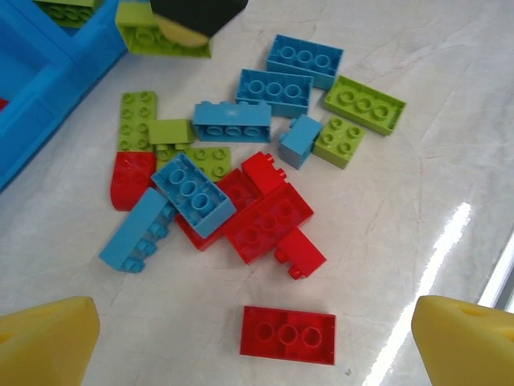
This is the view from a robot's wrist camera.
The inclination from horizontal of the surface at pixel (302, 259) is 0°.
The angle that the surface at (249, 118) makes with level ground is 3°.
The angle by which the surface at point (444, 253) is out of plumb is 90°.
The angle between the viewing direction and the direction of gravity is 18°.
